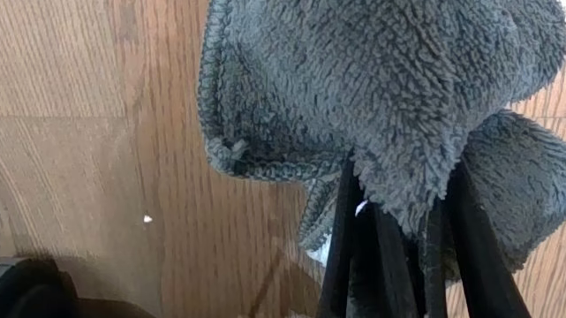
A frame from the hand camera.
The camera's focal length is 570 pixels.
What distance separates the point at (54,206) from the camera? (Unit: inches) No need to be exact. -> The depth is 21 in.
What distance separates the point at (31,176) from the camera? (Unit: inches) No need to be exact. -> The depth is 21 in.
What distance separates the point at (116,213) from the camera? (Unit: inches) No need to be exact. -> The depth is 21 in.
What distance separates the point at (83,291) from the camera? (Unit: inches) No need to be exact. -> The depth is 23 in.
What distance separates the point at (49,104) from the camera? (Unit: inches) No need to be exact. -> The depth is 20 in.
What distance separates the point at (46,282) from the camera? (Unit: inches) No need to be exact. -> The depth is 21 in.
